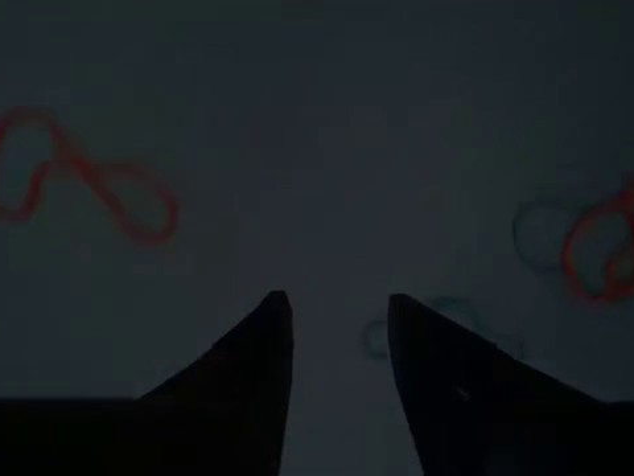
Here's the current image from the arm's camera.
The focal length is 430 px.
distance camera to pixel column 89, row 196 (centimetres):
27.1
depth diff pixel column 600, row 180 - pixel column 33, row 340 (centimetres):
4.2
pixel column 33, row 340 to pixel column 89, row 196 dist (centimetres):
10.3
closer to camera (pixel column 606, row 288 vs pixel column 213, row 192):
pixel column 213, row 192
camera depth of pixel column 621, row 139 (centimetres):
31.6
depth to pixel column 540, row 218 (centimetres):
31.4
